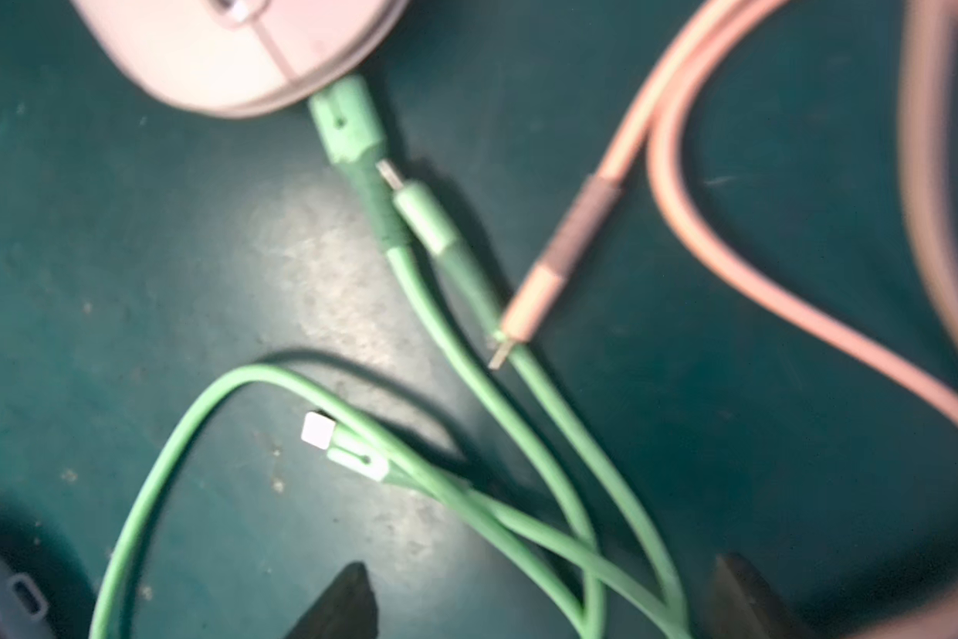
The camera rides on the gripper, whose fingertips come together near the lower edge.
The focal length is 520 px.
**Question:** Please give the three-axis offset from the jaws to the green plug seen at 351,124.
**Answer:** Left 36 millimetres, up 72 millimetres and forward 41 millimetres.

